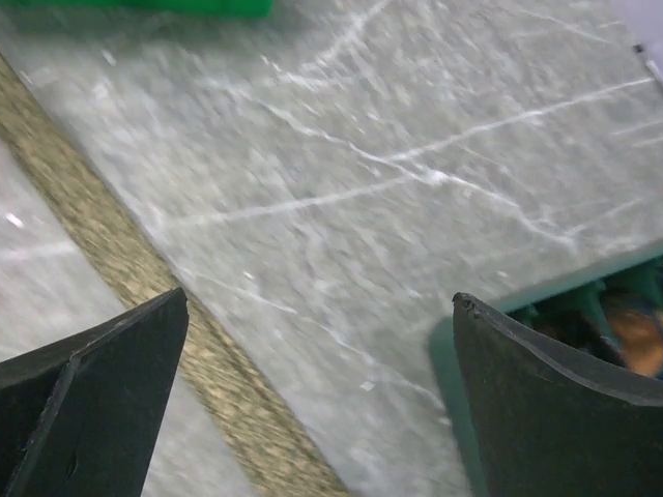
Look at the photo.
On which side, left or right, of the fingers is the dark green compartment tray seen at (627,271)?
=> For the dark green compartment tray seen at (627,271), it's right.
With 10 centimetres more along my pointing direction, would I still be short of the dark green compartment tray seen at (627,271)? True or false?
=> True.
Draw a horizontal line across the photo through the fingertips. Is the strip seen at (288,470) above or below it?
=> In the photo, the strip seen at (288,470) is below the fingertips.
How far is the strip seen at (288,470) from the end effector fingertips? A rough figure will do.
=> That's about 0.25 metres.
